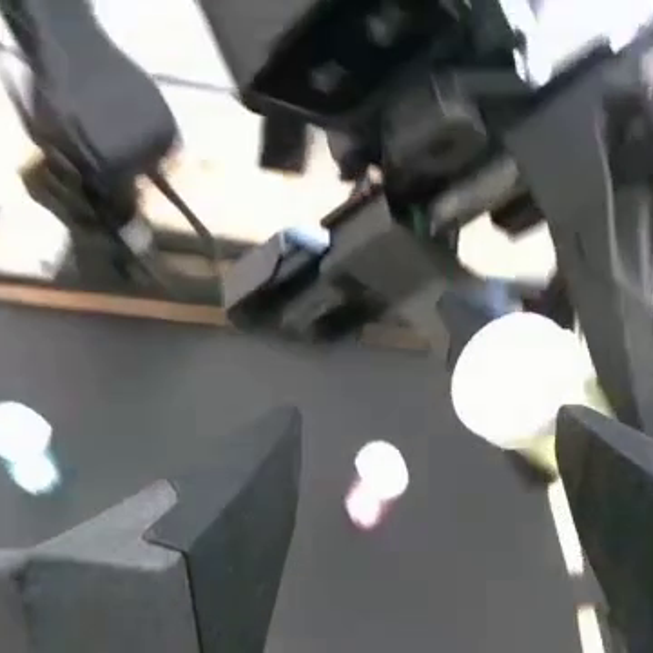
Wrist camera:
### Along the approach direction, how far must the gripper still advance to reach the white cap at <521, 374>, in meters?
0.022

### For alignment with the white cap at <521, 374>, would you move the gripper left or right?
right

